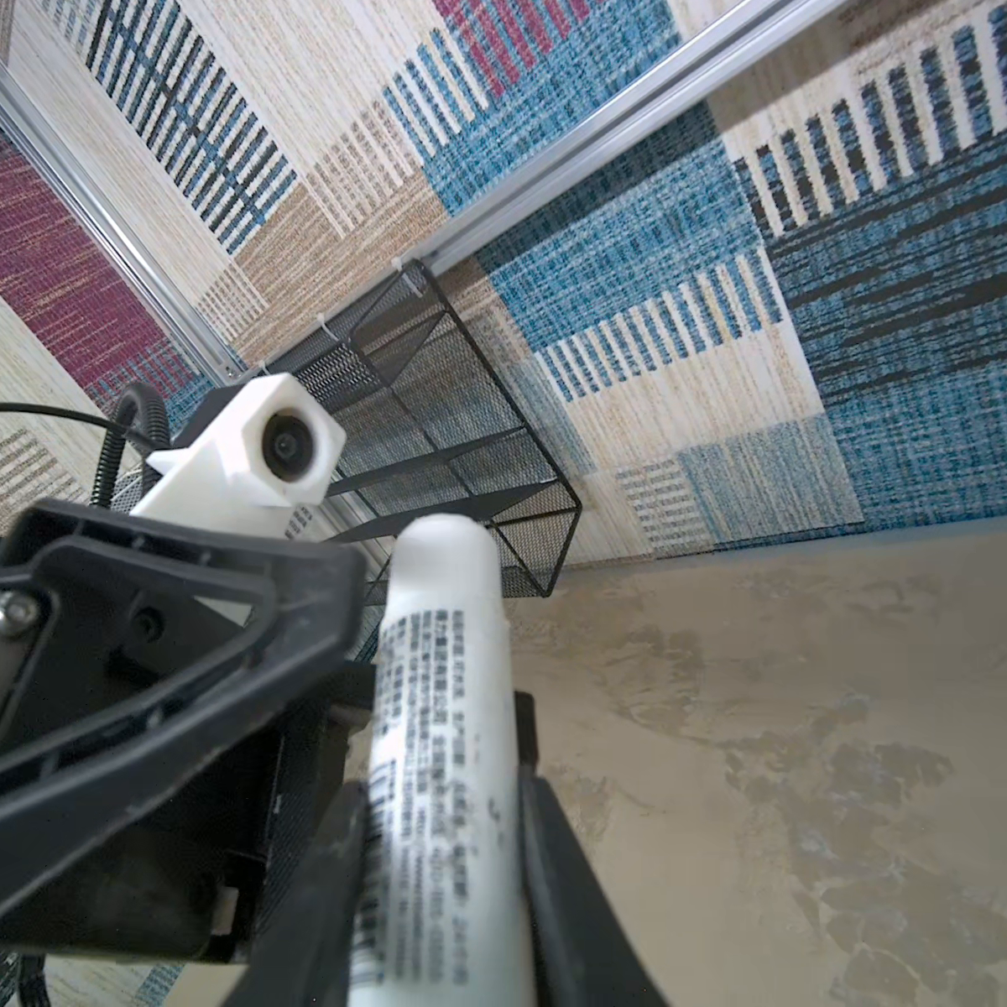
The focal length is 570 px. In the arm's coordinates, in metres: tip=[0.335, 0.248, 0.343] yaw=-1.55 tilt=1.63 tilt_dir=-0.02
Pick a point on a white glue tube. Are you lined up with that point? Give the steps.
White glue tube: pixel (443, 920)
Going straight down, the gripper lands at: (436, 820)
Error right in the image ~ 0.008 m
Error up in the image ~ -0.025 m
Image right, in the arm's axes = (cos(yaw), sin(yaw)) = (cos(-1.55), sin(-1.55)) = (0.021, -1.000)
Image up, in the arm's axes = (-sin(yaw), cos(yaw)) = (1.000, 0.021)
Move = error right * image right + error up * image up = 0.008 * (0.021, -1.000) + (-0.025) * (1.000, 0.021) = (-0.025, -0.009) m
Goal = tip + move = (0.335, 0.248) + (-0.025, -0.009) = (0.310, 0.239) m
Length of the move = sqrt((-0.025)**2 + (-0.009)**2) = 0.027 m
Lined up (within 0.02 m)? 0.027 >= 0.02, so no
